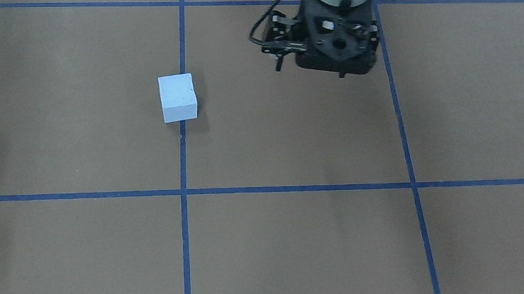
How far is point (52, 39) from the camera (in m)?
0.95
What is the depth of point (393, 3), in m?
1.02
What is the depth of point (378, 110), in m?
0.92
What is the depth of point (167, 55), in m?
0.94
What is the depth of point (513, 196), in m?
0.86
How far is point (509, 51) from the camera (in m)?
0.99
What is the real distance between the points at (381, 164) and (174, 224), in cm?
38.0
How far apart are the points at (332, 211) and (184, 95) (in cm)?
32.1
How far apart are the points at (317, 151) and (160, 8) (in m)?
0.42
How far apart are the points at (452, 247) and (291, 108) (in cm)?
35.9
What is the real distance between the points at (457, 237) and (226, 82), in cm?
48.1
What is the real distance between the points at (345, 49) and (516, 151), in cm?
56.1
